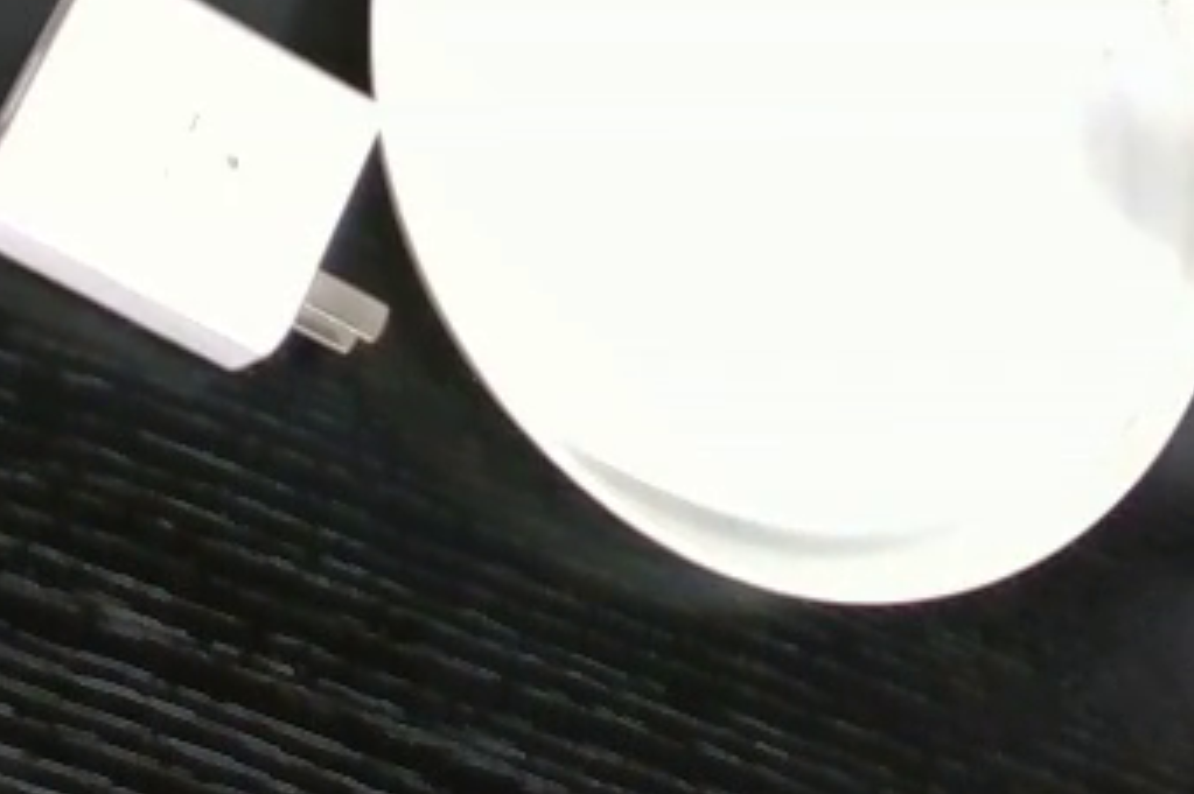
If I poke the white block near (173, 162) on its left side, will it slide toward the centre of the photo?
Yes.
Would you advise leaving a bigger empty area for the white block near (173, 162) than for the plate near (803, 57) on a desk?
No.
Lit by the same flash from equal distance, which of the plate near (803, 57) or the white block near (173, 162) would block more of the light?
The plate.
